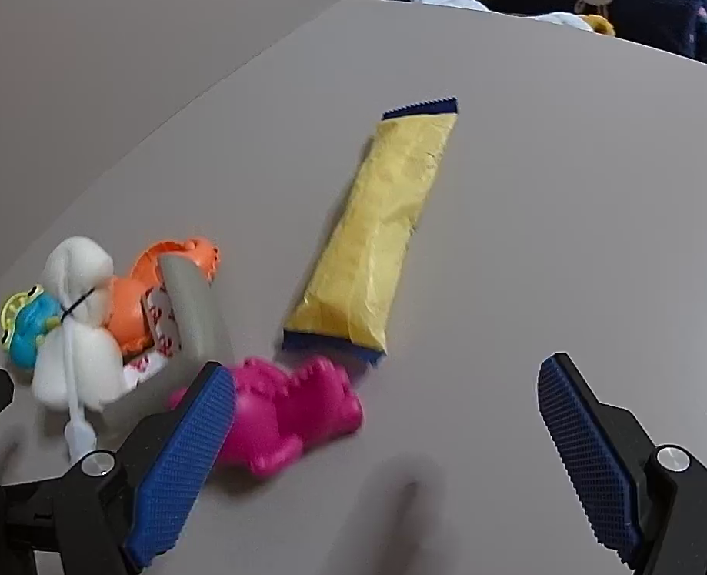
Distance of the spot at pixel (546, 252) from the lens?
Approx. 19.0 cm.
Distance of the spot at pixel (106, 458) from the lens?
Approx. 7.7 cm.
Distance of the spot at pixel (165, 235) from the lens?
Approx. 27.7 cm.
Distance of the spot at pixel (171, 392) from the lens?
Approx. 17.1 cm.
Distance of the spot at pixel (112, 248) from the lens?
Approx. 28.8 cm.
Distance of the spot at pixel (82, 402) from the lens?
Approx. 18.0 cm.
